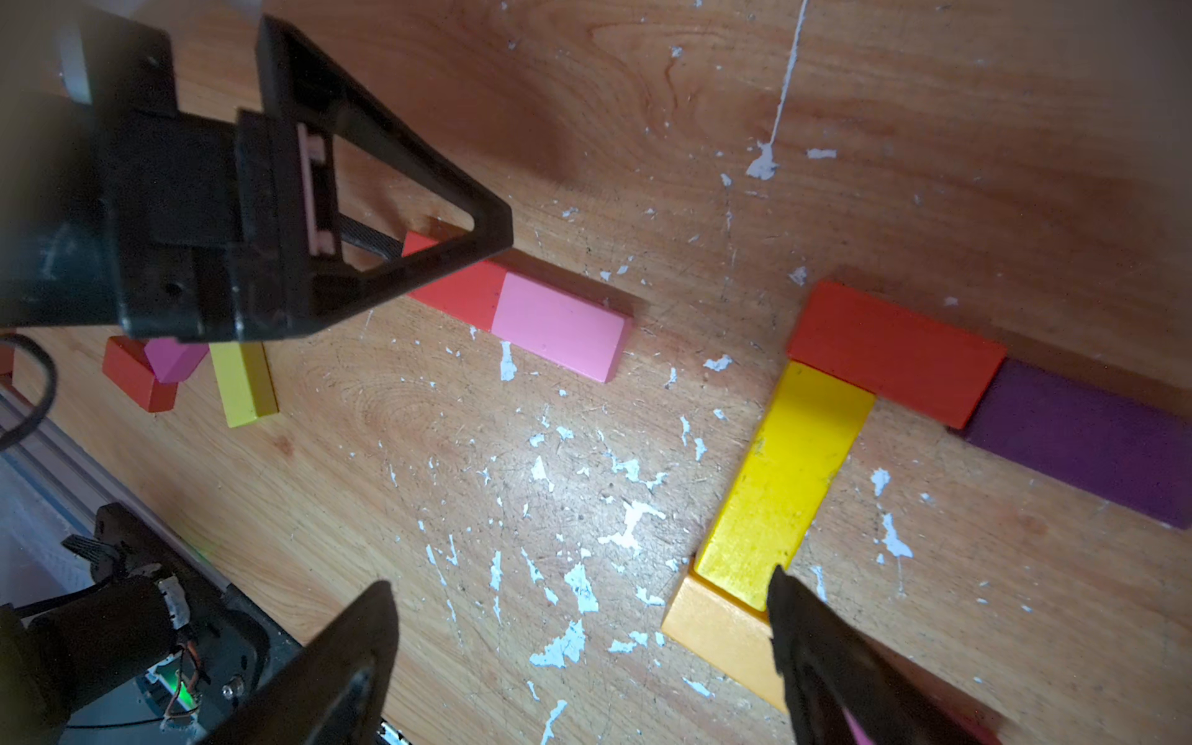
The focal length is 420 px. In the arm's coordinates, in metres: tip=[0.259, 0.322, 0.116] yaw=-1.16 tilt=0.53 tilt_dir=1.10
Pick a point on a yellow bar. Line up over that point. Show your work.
Yellow bar: at (786, 477)
Where the gripper would land: (664, 471)
Offset right in the picture ≈ 0.049 m
Offset up in the picture ≈ 0.007 m
Picture right, in the arm's axes = (cos(yaw), sin(yaw)) = (cos(-1.16), sin(-1.16)) = (0.399, -0.917)
Picture up, in the arm's axes = (-sin(yaw), cos(yaw)) = (0.917, 0.399)
Move = offset right × picture right + offset up × picture up = 0.049 × (0.399, -0.917) + 0.007 × (0.917, 0.399) = (0.026, -0.042) m
New position = tip + move = (0.259, 0.322) + (0.026, -0.042) = (0.285, 0.280) m
Length of the move = √(0.026² + (-0.042)²) = 0.049 m
Lined up already (within 0.02 m)? 0.049 ≥ 0.02, so no
